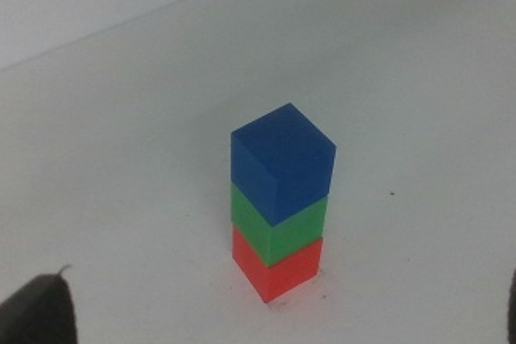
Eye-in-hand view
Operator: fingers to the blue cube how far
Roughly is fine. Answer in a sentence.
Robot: The Euclidean distance from the gripper fingertips to the blue cube is 331 mm.
